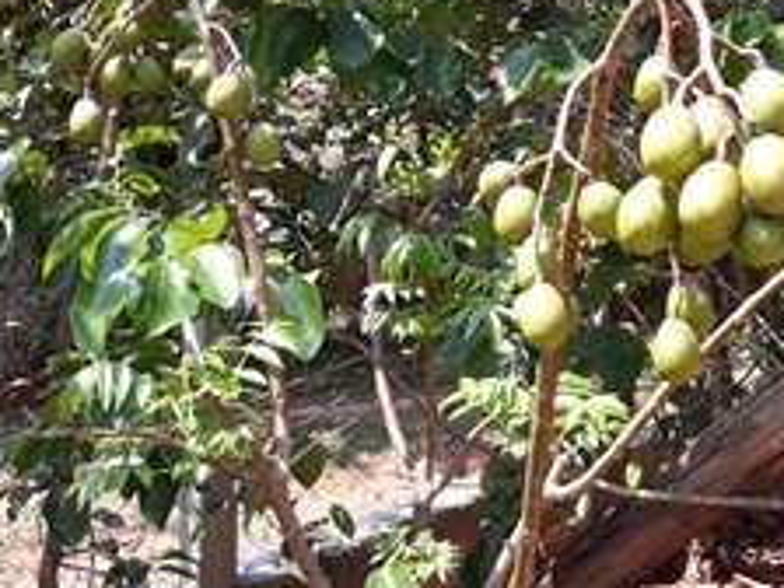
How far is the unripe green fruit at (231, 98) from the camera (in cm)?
123.5
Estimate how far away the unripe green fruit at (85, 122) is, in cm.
135.4
